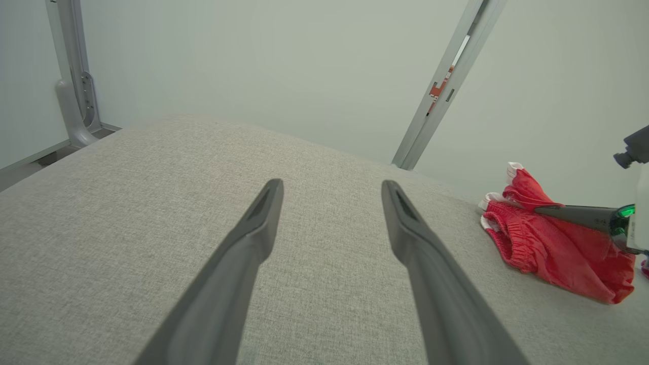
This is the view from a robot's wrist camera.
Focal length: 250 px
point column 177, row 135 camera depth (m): 0.351
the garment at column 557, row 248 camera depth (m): 0.278
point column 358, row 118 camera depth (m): 0.721
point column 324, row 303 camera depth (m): 0.196
